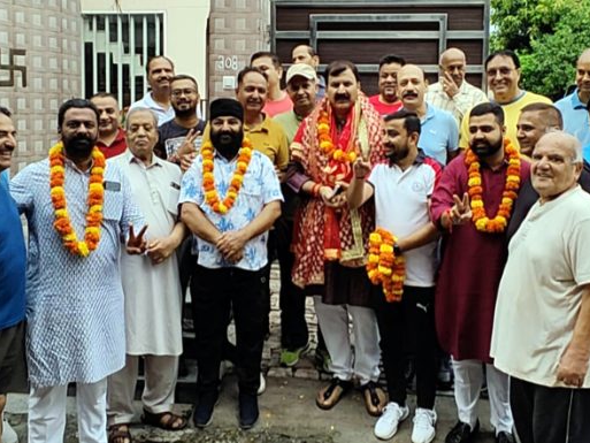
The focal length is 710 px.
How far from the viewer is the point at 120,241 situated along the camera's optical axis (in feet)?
13.6

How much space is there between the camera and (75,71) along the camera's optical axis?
31.1 ft

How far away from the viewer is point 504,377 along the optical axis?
4198mm

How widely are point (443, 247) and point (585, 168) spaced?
1010mm

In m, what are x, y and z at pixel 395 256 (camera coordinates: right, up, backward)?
(0.61, -0.21, -4.33)

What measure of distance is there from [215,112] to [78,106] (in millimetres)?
904

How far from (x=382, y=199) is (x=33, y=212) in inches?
79.4

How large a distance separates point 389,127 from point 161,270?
5.41 feet

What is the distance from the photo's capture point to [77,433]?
4.51m

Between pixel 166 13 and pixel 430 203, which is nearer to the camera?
pixel 430 203

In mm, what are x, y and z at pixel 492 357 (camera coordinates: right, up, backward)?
(1013, -695, -3623)

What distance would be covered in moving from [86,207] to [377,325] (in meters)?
2.00

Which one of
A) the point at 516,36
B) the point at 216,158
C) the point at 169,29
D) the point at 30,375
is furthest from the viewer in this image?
the point at 516,36

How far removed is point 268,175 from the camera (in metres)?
4.53

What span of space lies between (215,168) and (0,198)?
4.43ft

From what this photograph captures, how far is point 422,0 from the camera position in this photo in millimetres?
7046

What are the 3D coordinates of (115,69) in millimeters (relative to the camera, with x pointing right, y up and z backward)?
(-2480, 2101, -9967)

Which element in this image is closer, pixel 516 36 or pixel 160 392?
pixel 160 392

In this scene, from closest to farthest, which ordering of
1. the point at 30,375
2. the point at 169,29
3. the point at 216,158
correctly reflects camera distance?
the point at 30,375
the point at 216,158
the point at 169,29

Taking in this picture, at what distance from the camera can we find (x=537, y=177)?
327cm

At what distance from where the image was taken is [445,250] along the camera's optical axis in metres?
4.22

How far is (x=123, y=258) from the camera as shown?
170 inches

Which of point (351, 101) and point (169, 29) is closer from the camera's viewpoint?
point (351, 101)
